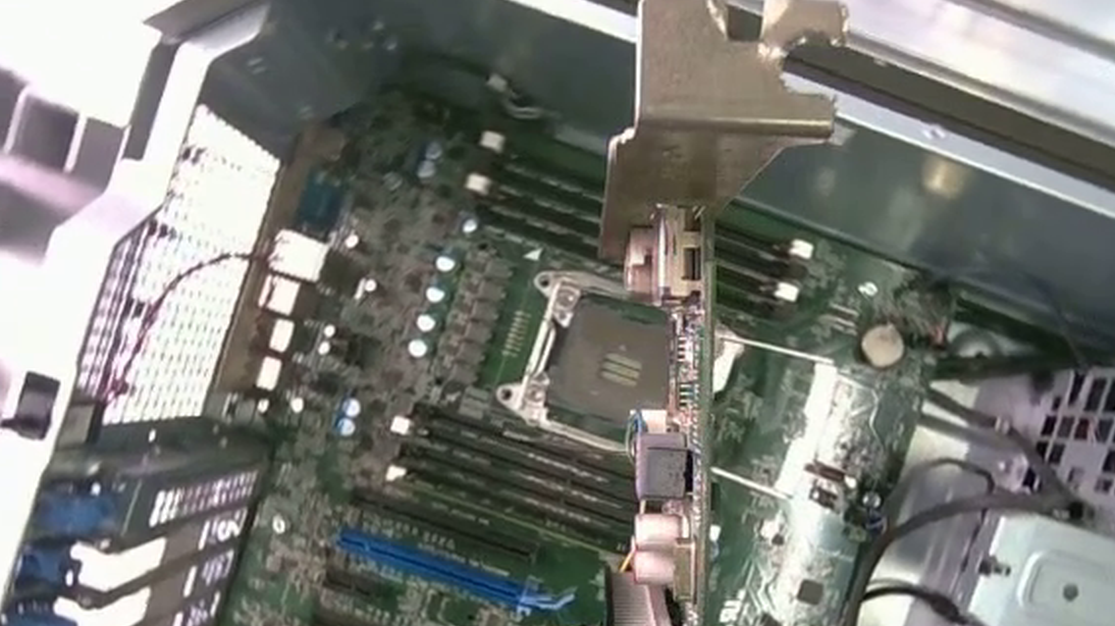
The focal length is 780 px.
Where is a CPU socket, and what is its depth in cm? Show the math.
Position in the image: (599, 365)
Edges: (568, 436), (618, 285)
Size in pixels = sqrt((618 - 568)^2 + (436 - 285)^2) = 159 px
True size: about 7.4 cm
Depth = focal length * true size / size in pixels = 780 * 7.4 / 159 = 36.3 cm
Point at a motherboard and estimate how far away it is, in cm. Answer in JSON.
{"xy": [460, 387], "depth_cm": 36.2}
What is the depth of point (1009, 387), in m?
0.387
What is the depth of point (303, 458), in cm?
36.3
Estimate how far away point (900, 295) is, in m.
0.366
